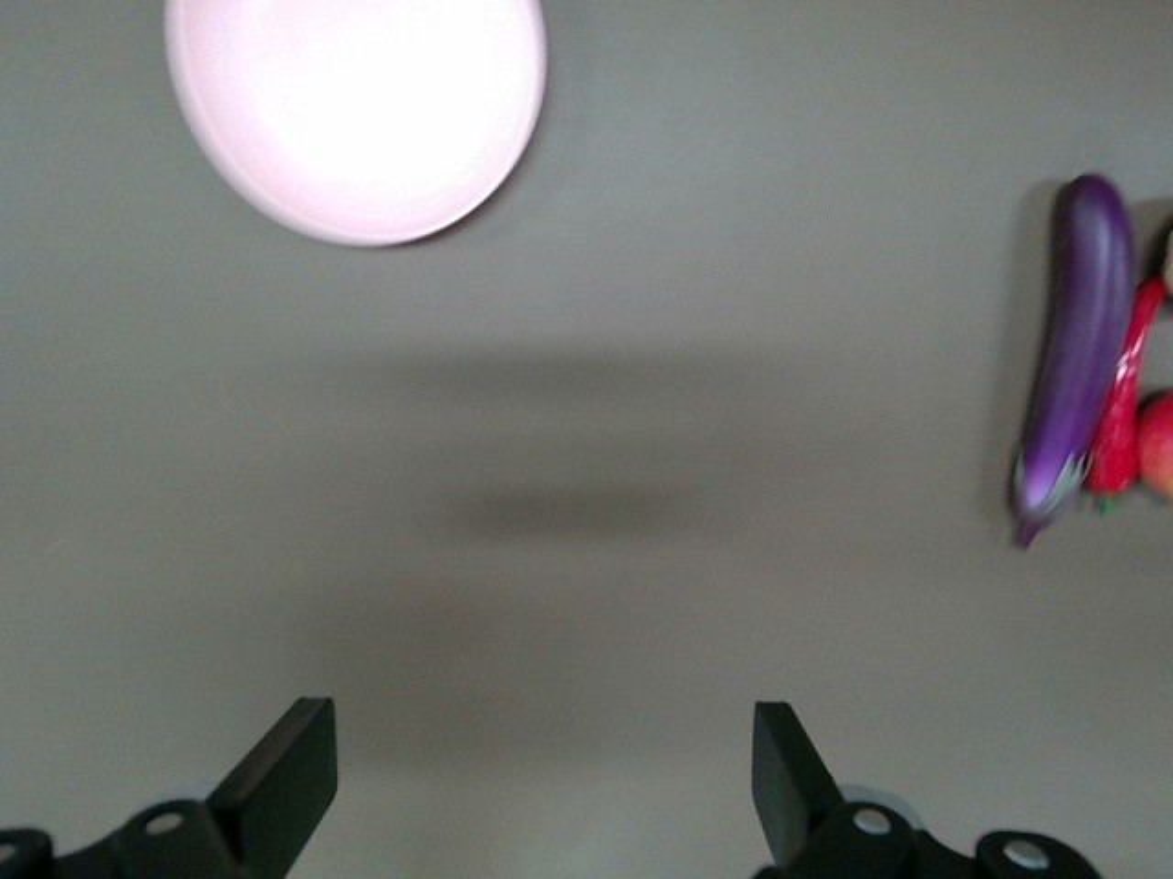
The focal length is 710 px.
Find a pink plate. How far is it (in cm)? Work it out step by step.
Position in the image: (363, 119)
Opposite edges: (187, 122), (534, 122)
Apparent span = 534 - 187 = 347 px
Real span: about 19.0 cm
Distance = focal length * real span / apparent span = 710 * 19.0 / 347 = 38.9 cm
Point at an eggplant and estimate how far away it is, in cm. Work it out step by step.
Position in the image: (1093, 273)
Opposite edges: (1051, 523), (1106, 178)
Apparent span = sqrt((1106 - 1051)^2 + (523 - 178)^2) = 349 px
Real span: about 22.6 cm
Distance = focal length * real span / apparent span = 710 * 22.6 / 349 = 46.0 cm
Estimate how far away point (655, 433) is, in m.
0.473
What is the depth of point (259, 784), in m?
0.116
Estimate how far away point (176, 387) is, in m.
0.450
